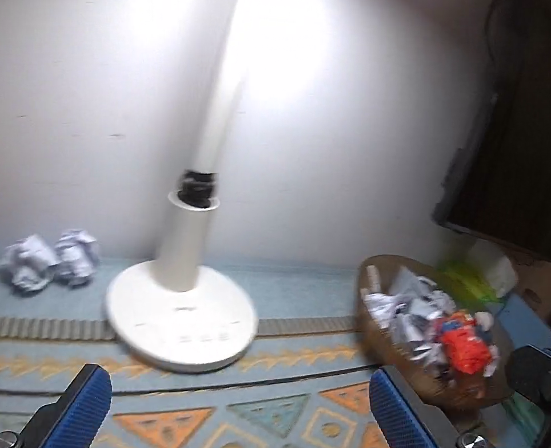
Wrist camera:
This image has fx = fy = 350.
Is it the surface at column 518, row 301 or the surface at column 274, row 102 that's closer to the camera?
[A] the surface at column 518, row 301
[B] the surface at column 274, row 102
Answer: [B] the surface at column 274, row 102
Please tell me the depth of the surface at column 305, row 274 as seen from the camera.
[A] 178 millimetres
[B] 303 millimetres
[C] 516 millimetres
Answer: [C] 516 millimetres
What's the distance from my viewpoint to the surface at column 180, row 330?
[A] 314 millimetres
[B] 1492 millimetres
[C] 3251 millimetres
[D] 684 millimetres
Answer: [A] 314 millimetres
